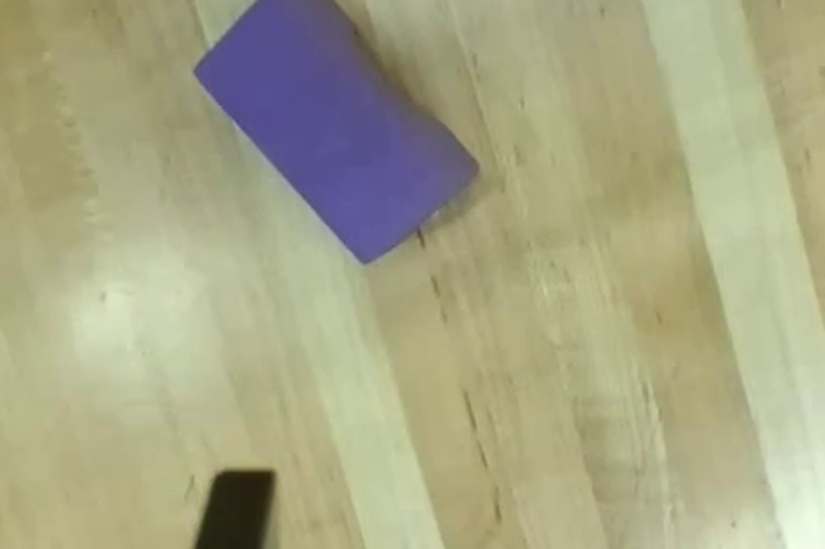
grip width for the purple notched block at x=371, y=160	4 cm
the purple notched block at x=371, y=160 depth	37 cm
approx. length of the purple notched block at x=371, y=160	8 cm
